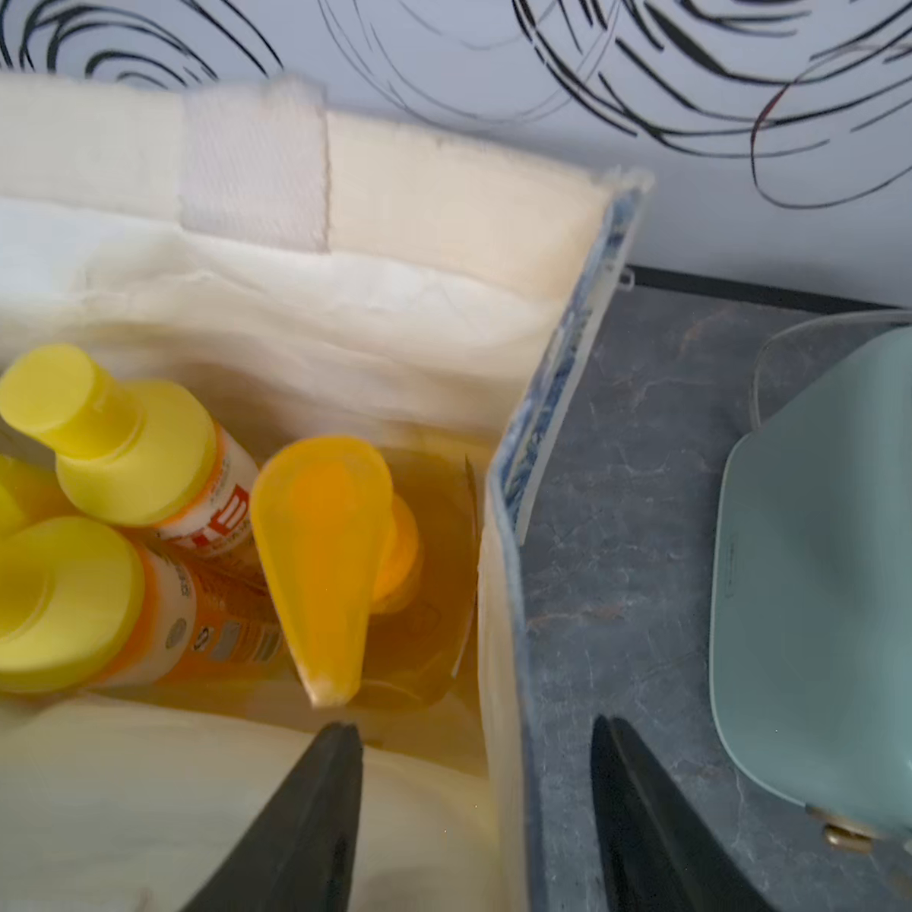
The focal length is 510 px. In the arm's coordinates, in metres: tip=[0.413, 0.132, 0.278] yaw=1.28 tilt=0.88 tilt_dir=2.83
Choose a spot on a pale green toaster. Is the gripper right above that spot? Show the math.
Pale green toaster: at (818, 592)
Where the gripper would land: (478, 745)
Error right in the picture ≈ 0.170 m
Error up in the picture ≈ 0.052 m
Picture right, in the arm's axes = (cos(yaw), sin(yaw)) = (cos(1.28), sin(1.28)) = (0.287, 0.958)
Picture up, in the arm's axes = (-sin(yaw), cos(yaw)) = (-0.958, 0.287)
Move = error right × picture right + error up × picture up = 0.170 × (0.287, 0.958) + 0.052 × (-0.958, 0.287) = (-0.001, 0.178) m
Goal = tip + move = (0.413, 0.132) + (-0.001, 0.178) = (0.412, 0.310) m
Length of the move = √((-0.001)² + 0.178²) = 0.178 m
Lined up (within 0.02 m)? 0.178 ≥ 0.02, so no
